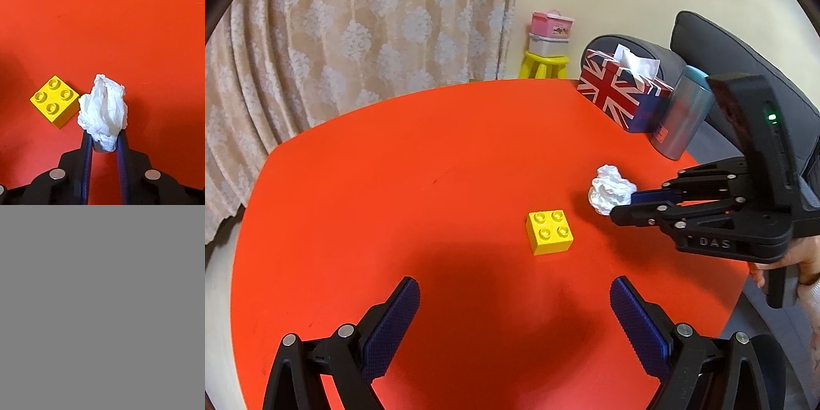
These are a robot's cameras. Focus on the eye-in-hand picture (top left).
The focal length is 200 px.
Question: Judging by the image, how wide do you think the yellow toy brick at (55,101) is, in meters? Just the number.
Answer: 0.037

Question: Depth to the crumpled white paper ball at (104,109), please. (Unit: meters) Just the number.
Answer: 0.106

Question: Not the pixel distance, the real one: how far is the red table at (135,13) from the crumpled white paper ball at (104,109), in meters? Just the number.
Answer: 0.163

